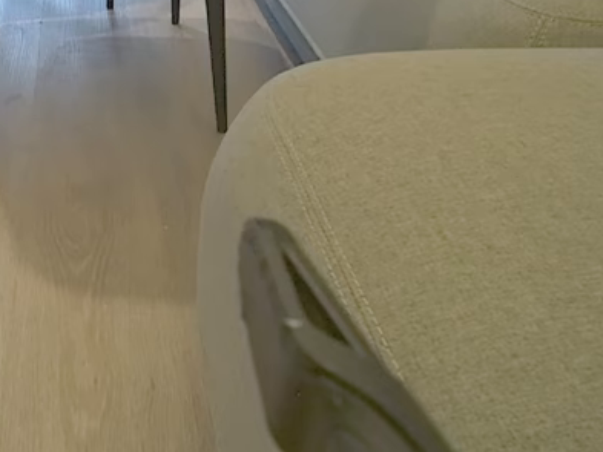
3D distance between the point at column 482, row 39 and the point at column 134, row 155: 508 millimeters
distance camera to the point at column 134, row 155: 1072 millimeters
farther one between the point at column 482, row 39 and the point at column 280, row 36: the point at column 280, row 36
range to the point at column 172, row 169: 1056 millimeters
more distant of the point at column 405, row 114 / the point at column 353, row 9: the point at column 353, row 9
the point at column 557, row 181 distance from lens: 417 millimeters
